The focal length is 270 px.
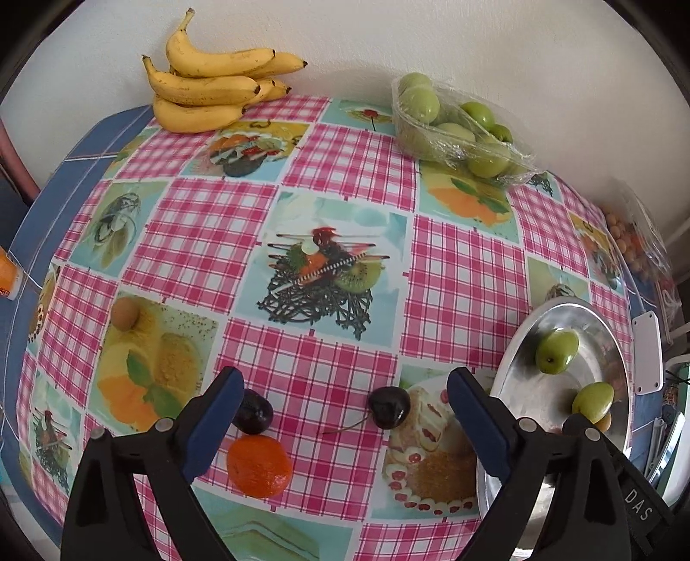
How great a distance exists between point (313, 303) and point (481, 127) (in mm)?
247

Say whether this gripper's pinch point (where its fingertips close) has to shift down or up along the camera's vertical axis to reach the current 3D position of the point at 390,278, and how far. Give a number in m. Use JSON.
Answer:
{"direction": "up", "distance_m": 0.049}

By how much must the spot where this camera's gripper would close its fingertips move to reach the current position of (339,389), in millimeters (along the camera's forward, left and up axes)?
(38, 3, -26)

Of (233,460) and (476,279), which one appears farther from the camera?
(476,279)

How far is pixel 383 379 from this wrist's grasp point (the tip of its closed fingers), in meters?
0.054

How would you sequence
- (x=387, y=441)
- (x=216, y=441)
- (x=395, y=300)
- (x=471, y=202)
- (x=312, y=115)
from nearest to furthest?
(x=216, y=441), (x=387, y=441), (x=395, y=300), (x=471, y=202), (x=312, y=115)

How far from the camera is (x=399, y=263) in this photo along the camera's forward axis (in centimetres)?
20.5

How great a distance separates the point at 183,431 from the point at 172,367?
122 mm

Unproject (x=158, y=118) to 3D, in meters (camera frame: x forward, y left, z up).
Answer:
(0.237, 0.260, 0.249)

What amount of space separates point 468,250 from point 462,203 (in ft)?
0.183

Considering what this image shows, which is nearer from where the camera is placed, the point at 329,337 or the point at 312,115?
the point at 329,337

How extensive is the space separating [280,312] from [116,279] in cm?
16.8

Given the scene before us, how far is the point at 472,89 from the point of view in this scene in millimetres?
248

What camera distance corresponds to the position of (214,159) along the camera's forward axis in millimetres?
236

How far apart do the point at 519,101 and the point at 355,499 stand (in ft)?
1.585

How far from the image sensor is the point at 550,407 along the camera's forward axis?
0.169m

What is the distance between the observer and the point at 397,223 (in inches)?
8.64

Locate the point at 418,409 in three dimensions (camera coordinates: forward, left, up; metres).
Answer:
(0.166, -0.051, -0.078)

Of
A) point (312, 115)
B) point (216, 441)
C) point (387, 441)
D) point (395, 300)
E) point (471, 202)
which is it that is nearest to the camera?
point (216, 441)

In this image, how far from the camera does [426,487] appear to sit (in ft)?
0.473

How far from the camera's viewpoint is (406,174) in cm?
24.4

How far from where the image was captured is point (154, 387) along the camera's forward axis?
0.153m

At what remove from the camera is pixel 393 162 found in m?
0.253

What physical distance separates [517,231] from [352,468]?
26.7cm

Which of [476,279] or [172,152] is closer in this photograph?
[476,279]

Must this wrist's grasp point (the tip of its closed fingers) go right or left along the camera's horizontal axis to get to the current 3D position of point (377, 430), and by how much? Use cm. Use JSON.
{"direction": "right", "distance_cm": 2.2}

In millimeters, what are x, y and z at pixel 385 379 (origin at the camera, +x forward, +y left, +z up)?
(172, -28, -57)
